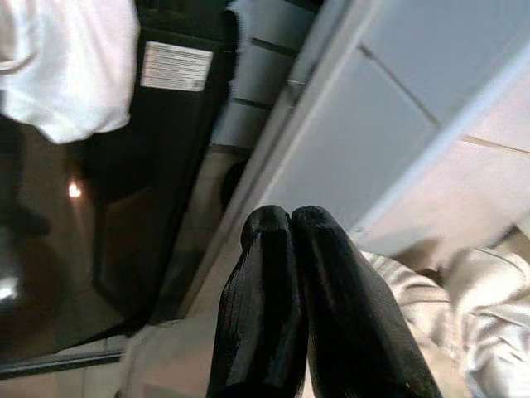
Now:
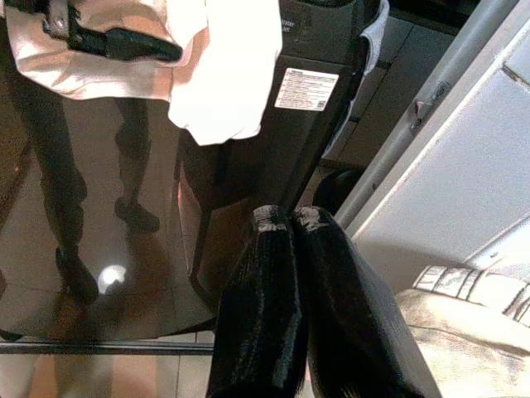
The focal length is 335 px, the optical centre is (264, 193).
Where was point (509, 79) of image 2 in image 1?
[366, 57]
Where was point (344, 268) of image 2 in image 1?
on the gripper
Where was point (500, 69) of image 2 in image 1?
[358, 47]
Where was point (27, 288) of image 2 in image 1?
out of view
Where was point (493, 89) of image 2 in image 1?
[353, 67]
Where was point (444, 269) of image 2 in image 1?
hidden
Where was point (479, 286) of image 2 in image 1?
hidden
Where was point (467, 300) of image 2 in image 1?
hidden
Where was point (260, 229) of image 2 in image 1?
on the gripper
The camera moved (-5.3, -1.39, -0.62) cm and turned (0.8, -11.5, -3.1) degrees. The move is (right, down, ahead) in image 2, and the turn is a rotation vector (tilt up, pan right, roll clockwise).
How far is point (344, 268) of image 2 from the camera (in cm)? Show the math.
In image 1: it moves with the camera, so can't triangulate
Depth by eye ≈ 6.5 cm
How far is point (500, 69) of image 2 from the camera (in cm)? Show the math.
In image 1: (358, 47)
Lens distortion: small
Without the rotation = (358, 47) rotated by (-0.8, 11.5, 3.1) degrees = (444, 48)
Shift in x = 444 - 500 = -56 px
Pixels from centre = 444 - 264 = 180 px
Depth = (focal length * move right - pixels from centre * move ahead) / shift = (335 * (-5.3) - 180 * (-0.62)) / (-56) = (-1775.5 - (-111.6)) / (-56) = -1663.9 / (-56) = 29.7 cm
